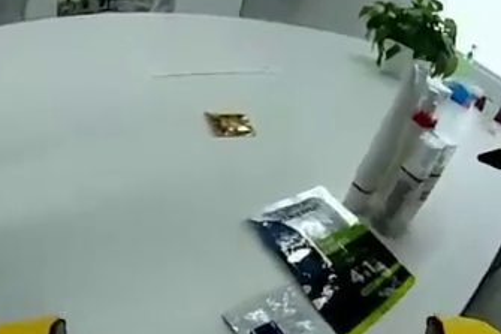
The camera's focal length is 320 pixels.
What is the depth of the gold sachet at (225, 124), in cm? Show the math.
Real size: about 6.4 cm
Endpoints: (208, 124), (251, 125)
Size in pixels = sqrt((251 - 208)^2 + (125 - 124)^2) = 43 px
Distance from the camera = focal length * real size / size in pixels = 320 * 6.4 / 43 = 47.6 cm
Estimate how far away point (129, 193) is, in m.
0.305
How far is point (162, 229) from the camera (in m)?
0.279
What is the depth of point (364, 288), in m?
0.269
